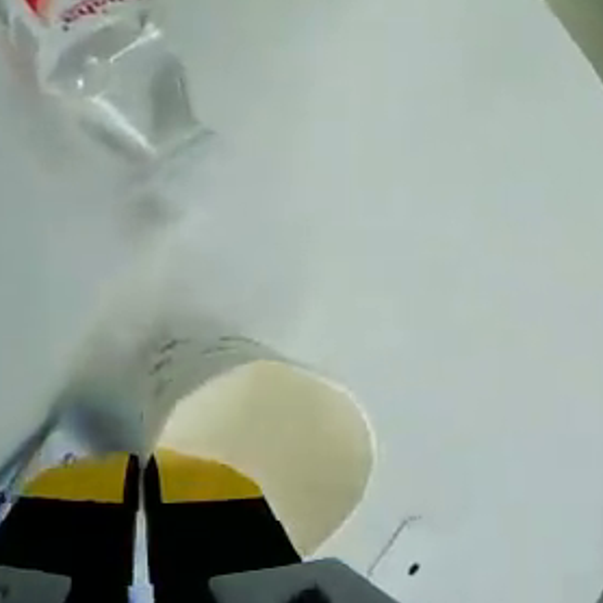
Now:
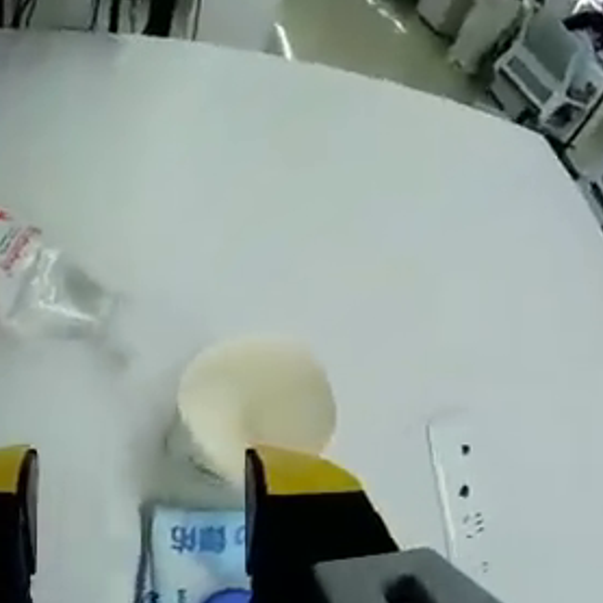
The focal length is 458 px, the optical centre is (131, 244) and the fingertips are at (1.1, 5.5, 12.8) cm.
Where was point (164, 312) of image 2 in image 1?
[241, 191]
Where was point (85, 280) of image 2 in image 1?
[178, 93]
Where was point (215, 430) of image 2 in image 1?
[190, 423]
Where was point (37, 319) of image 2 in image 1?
[80, 105]
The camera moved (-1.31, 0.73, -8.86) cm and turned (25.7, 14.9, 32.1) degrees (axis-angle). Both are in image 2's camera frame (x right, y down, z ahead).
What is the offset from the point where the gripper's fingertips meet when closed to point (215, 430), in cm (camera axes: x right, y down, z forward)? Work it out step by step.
In image 1: (190, 423)
Lens distortion: noticeable, but triangulation still works here
Corrected for the turn = (190, 423) rotated by (-25.7, -14.9, -32.1) degrees = (253, 659)
Disparity in y = 659 − 430 = 229 px
Pixels from centre = 659 − 244 = 415 px
Depth = (focal length × move down − pixels from centre × move ahead) / disparity = (458 × 0.73 − 415 × (-8.86)) / 229 = (334.34 − (-3676.9)) / 229 = 4011.24 / 229 = 17.5 cm
Right of the camera ≈ 3.4 cm
Down from the camera ≈ 7.7 cm
Offset = (right, down, depth) − fingertips = (3.4, 7.7, 17.5) − (1.1, 5.5, 12.8) = (2.3, 2.2, 4.7) cm
Between the fingers? no
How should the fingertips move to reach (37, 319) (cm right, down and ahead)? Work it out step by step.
In image 1: (80, 105)
Lens distortion: small
Corrected for the turn = (80, 105) rotated by (-25.7, -14.9, -32.1) degrees = (-54, 389)
Disparity in x = -54 − 37 = -91 px
Pixels from centre = -54 − 131 = -185 px
Depth = (focal length × move right − pixels from centre × move ahead) / disparity = (458 × (-1.31) − (-185) × (-8.86)) / (-91) = (-599.98 − 1639.1) / (-91) = -2239.08 / (-91) = 24.6 cm
Right of the camera ≈ -5.2 cm
Down from the camera ≈ 4.2 cm
Offset = (right, down, depth) − fingertips = (-5.2, 4.2, 24.6) − (1.1, 5.5, 12.8) = (-6.3, -1.3, 11.8) cm
Between the fingers? no
